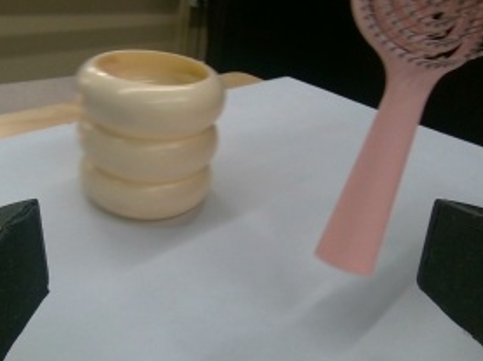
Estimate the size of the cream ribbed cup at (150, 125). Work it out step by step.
True size ≈ 12.9 cm
Opposite edges: (150, 51), (150, 218)
Size in the image = 218 - 51 = 167 px
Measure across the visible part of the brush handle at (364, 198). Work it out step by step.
True size ≈ 10.0 cm
Opposite edges: (342, 267), (406, 77)
Size in the image = sqrt((406 - 342)^2 + (267 - 77)^2) = 200 px
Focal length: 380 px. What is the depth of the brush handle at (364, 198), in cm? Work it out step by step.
Distance = focal length * true size / size in the image = 380 * 10.0 / 200 = 19.0 cm
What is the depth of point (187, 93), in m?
0.23
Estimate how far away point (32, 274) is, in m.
0.08
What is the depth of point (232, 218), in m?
0.30
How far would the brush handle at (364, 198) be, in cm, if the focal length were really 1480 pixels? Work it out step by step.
Distance = focal length * true size / size in the image = 1480 * 10.0 / 200 = 74.0 cm
